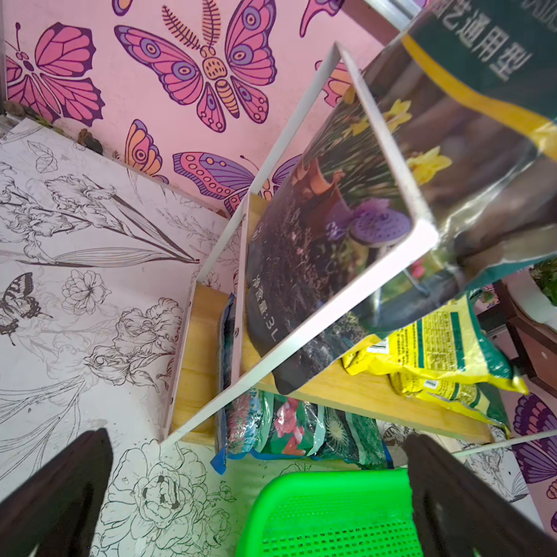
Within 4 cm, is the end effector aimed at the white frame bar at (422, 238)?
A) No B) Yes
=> A) No
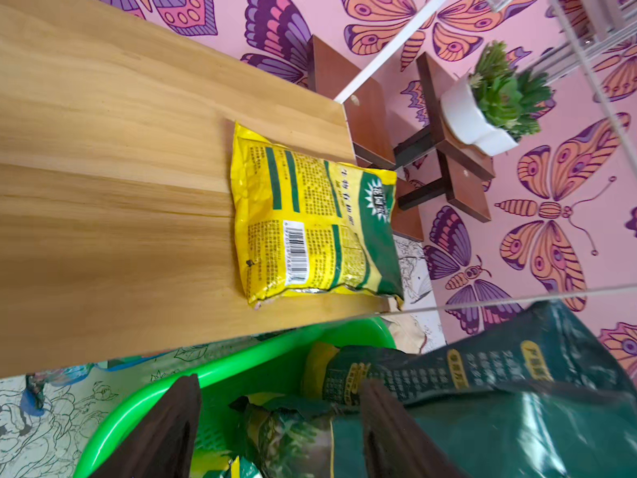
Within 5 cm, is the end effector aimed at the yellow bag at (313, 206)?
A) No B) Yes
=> B) Yes
